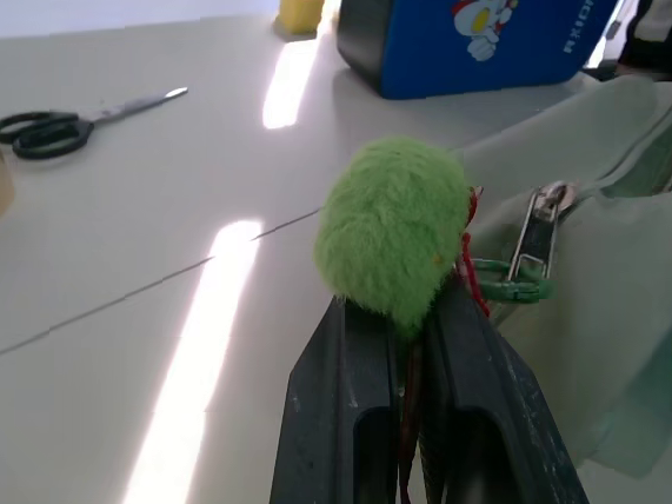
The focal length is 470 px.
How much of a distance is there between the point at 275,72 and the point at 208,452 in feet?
1.407

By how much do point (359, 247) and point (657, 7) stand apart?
884mm

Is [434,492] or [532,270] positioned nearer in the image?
[434,492]

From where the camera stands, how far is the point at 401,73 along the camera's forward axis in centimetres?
49.1

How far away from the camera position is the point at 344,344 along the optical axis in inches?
2.67

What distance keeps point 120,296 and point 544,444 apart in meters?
0.262

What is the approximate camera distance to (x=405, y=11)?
44.3 centimetres

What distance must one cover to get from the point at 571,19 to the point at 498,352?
0.643m

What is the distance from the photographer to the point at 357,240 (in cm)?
7.1

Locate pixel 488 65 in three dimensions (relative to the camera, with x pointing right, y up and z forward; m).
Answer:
(0.182, 0.223, 0.543)

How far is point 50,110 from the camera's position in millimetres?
399

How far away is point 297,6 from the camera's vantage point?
1.956ft

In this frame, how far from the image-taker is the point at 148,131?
401mm

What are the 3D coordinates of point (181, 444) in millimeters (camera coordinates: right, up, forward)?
(-71, -89, 217)

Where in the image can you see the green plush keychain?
(392, 237)

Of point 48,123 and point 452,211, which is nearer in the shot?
point 452,211

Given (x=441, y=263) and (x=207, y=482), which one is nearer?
(x=441, y=263)

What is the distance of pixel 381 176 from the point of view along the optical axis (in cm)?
7.5
